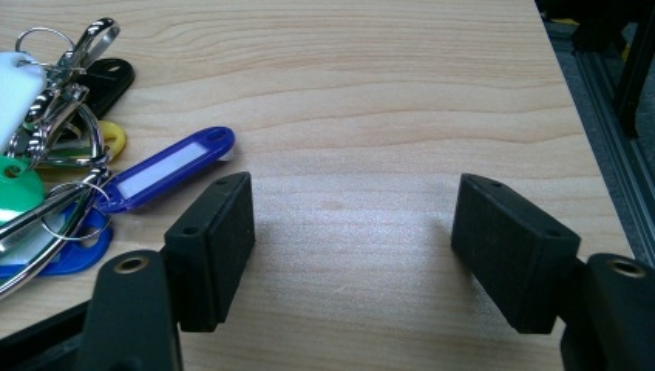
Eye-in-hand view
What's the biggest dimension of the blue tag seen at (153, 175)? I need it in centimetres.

4.6 centimetres

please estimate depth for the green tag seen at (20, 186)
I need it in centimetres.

9.6 centimetres

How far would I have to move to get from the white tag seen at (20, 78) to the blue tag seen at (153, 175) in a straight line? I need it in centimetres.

4.9 centimetres

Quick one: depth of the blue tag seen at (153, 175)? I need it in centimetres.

10.8 centimetres

